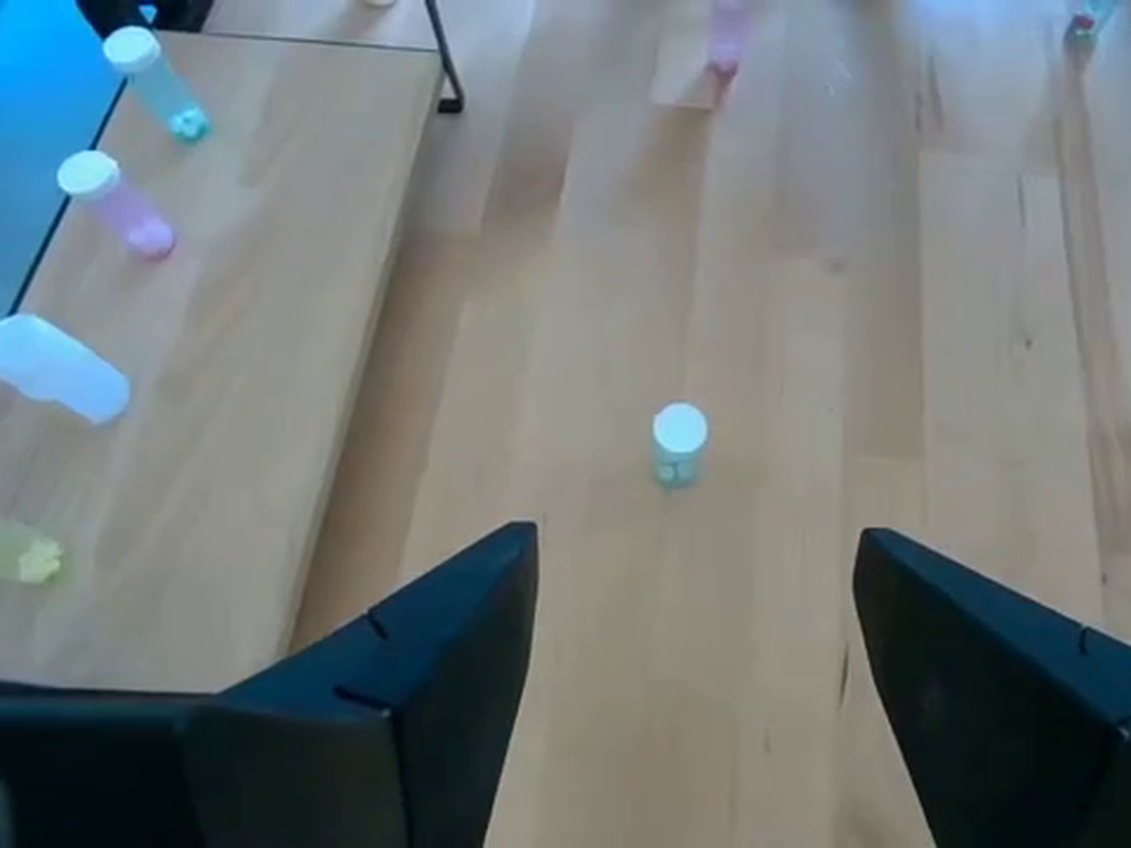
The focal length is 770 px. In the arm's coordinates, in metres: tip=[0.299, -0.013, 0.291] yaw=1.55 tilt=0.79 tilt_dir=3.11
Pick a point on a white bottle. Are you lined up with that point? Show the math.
White bottle: pixel (36, 356)
Spot straight below the gripper: (645, 725)
Gap right in the picture ≈ -0.284 m
Gap up in the picture ≈ 0.150 m
Picture right, in the arm's axes = (cos(yaw), sin(yaw)) = (cos(1.55), sin(1.55)) = (0.021, 1.000)
Picture up, in the arm's axes = (-sin(yaw), cos(yaw)) = (-1.000, 0.021)
Move = gap right · picture right + gap up · picture up = -0.284 · (0.021, 1.000) + 0.150 · (-1.000, 0.021) = (-0.156, -0.281) m
New position = tip + move = (0.299, -0.013) + (-0.156, -0.281) = (0.143, -0.294) m
Distance to move = √((-0.156)² + (-0.281)²) = 0.321 m
Lined up (within 0.02 m)? 0.321 ≥ 0.02, so no
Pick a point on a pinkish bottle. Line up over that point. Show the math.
Pinkish bottle: pixel (93, 184)
Spot straight below the gripper: (645, 725)
Gap right in the picture ≈ -0.280 m
Gap up in the picture ≈ 0.244 m
Picture right, in the arm's axes = (cos(yaw), sin(yaw)) = (cos(1.55), sin(1.55)) = (0.021, 1.000)
Picture up, in the arm's axes = (-sin(yaw), cos(yaw)) = (-1.000, 0.021)
Move = gap right · picture right + gap up · picture up = -0.280 · (0.021, 1.000) + 0.244 · (-1.000, 0.021) = (-0.250, -0.275) m
New position = tip + move = (0.299, -0.013) + (-0.250, -0.275) = (0.049, -0.288) m
Distance to move = √((-0.250)² + (-0.275)²) = 0.372 m
Lined up already (within 0.02 m)? 0.372 ≥ 0.02, so no
